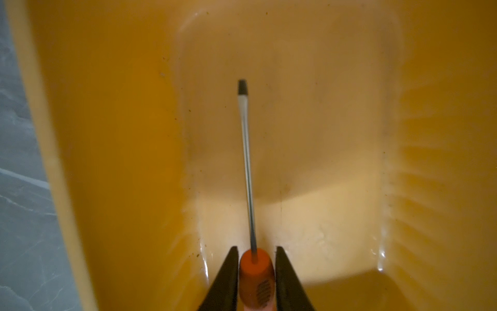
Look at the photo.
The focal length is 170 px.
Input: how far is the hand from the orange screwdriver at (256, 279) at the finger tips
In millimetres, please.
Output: 18mm
